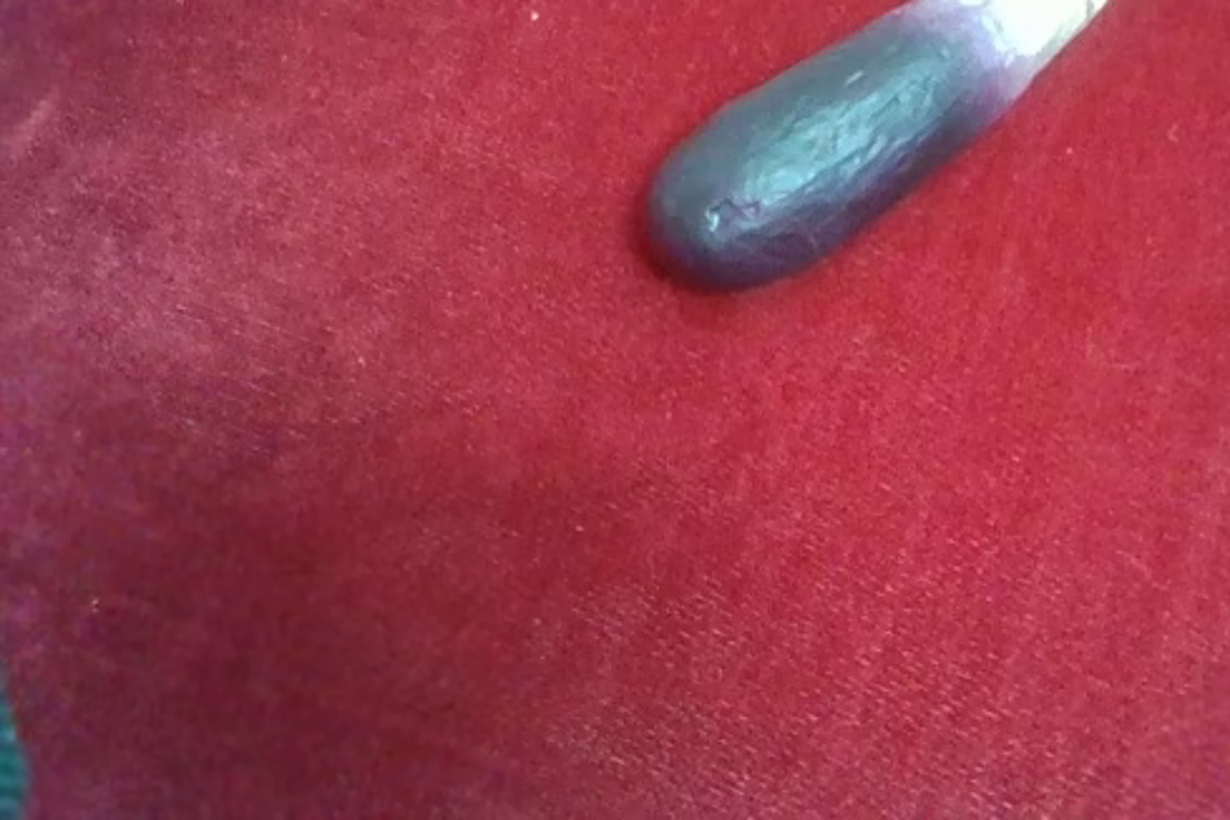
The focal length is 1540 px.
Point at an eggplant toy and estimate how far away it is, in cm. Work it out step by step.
Pixel: (856, 114)
Endpoints: (850, 36), (928, 172)
Size in pixels = √((928 − 850)² + (172 − 36)²) = 157 px
Actual size ≈ 3.9 cm
Distance from the camera = focal length × actual size / size in pixels = 1540 × 3.9 / 157 = 38.3 cm
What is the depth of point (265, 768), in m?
0.34
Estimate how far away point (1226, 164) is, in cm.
40.5
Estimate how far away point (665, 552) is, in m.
0.36
